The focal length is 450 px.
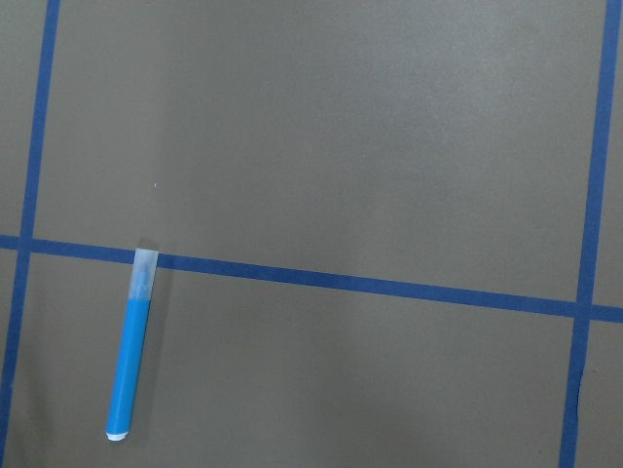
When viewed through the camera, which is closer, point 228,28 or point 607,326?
point 607,326

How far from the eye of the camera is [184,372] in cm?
31.6

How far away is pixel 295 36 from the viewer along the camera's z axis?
319 mm

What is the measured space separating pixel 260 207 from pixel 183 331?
103mm

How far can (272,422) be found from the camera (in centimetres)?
31.0

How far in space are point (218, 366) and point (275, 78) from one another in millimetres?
206

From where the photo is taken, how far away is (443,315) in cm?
30.2

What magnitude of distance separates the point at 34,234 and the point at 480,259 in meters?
0.318

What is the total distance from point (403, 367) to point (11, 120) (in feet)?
1.107

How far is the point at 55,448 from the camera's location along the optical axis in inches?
12.66

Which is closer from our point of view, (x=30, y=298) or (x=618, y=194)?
(x=618, y=194)

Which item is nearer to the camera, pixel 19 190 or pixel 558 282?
pixel 558 282

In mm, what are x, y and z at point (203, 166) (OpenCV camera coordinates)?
(-77, -47, 321)

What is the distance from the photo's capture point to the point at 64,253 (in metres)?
0.326

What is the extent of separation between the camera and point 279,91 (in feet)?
1.044

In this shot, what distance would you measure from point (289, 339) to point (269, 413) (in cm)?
5.3

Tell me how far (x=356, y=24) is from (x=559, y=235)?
0.654 feet

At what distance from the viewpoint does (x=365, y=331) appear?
0.307 m

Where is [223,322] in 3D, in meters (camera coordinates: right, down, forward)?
(-0.062, 0.063, 0.315)

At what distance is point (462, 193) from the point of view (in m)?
0.304

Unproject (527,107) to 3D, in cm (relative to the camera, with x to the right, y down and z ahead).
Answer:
(14.5, -8.4, 30.3)
